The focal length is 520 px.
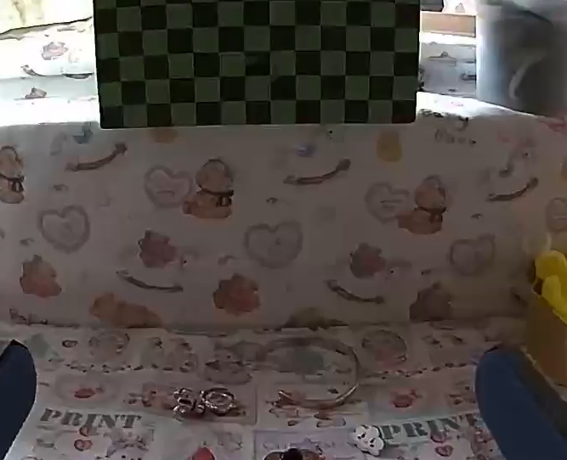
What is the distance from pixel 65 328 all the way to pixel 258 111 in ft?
0.64

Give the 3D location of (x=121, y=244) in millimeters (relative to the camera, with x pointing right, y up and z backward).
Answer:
(-100, -10, -312)

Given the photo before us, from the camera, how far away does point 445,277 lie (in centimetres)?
33.6

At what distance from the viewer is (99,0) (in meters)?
0.24

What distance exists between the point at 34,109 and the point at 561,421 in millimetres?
344

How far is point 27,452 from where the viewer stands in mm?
215

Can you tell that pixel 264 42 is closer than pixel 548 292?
Yes

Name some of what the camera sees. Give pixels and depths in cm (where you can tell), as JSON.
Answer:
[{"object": "green checkered tissue box", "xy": [255, 8], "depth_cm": 24.5}, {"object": "plastic tub", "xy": [530, 35], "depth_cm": 30.0}, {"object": "silver bangle", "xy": [317, 374]}, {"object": "small white charm", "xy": [370, 438], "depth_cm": 23.7}]

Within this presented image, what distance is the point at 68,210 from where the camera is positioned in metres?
0.30

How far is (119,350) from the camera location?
308 mm

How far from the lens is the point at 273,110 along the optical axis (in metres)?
0.27

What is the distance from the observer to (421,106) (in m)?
0.32

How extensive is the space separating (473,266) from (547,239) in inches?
2.34

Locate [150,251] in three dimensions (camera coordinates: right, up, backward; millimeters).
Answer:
(-82, -14, -315)

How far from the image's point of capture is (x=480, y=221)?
1.061 ft

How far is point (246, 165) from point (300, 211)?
0.04m

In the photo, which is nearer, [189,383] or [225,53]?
[225,53]

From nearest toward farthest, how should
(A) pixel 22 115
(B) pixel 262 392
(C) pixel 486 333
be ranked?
(B) pixel 262 392 → (A) pixel 22 115 → (C) pixel 486 333
